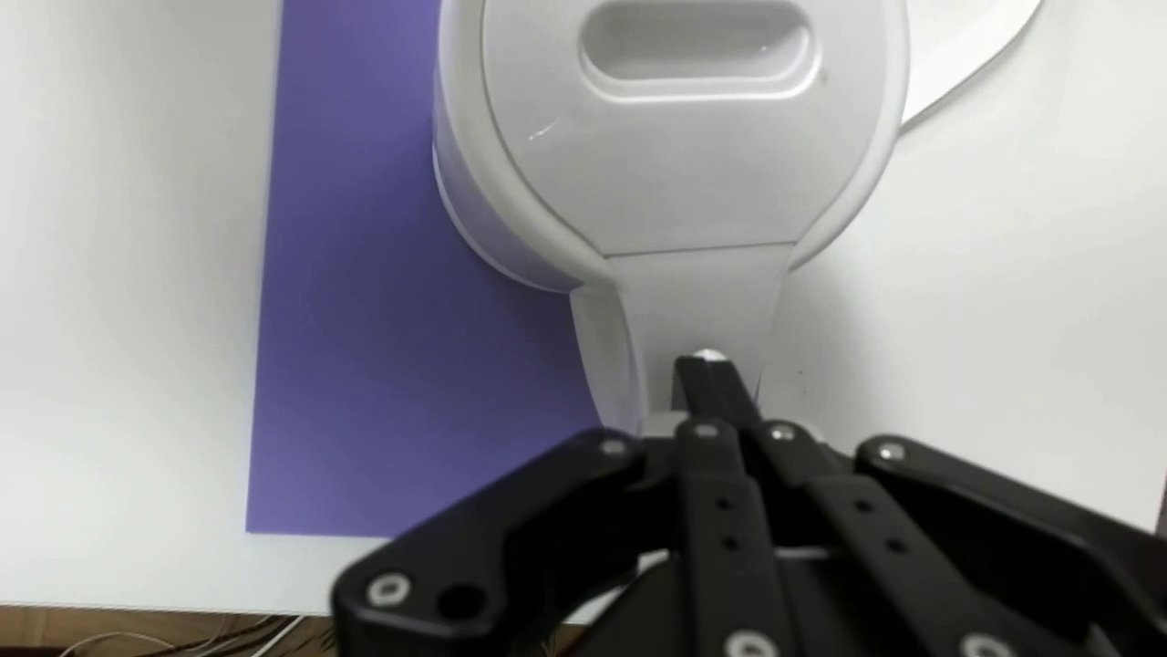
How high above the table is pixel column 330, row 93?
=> 0.0 cm
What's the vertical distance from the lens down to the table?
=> 34.1 cm
